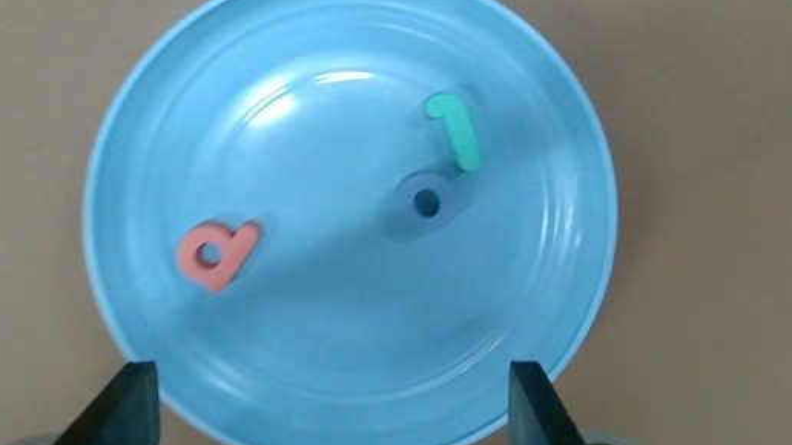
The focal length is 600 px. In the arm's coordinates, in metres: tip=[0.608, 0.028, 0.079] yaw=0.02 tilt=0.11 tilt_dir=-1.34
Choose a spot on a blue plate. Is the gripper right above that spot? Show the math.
Blue plate: at (404, 272)
Where the gripper would land: (343, 265)
Offset right in the image ≈ 0.024 m
Offset up in the image ≈ -0.003 m
Image right, in the arm's axes = (cos(yaw), sin(yaw)) = (cos(0.02), sin(0.02)) = (1.000, 0.020)
Image up, in the arm's axes = (-sin(yaw), cos(yaw)) = (-0.020, 1.000)
Move = offset right × image right + offset up × image up = 0.024 × (1.000, 0.020) + (-0.003) × (-0.020, 1.000) = (0.024, -0.003) m
New position = tip + move = (0.608, 0.028) + (0.024, -0.003) = (0.632, 0.025) m
Length of the move = √(0.024² + (-0.003)²) = 0.024 m
Lined up (within 0.02 m)? 0.024 ≥ 0.02, so no
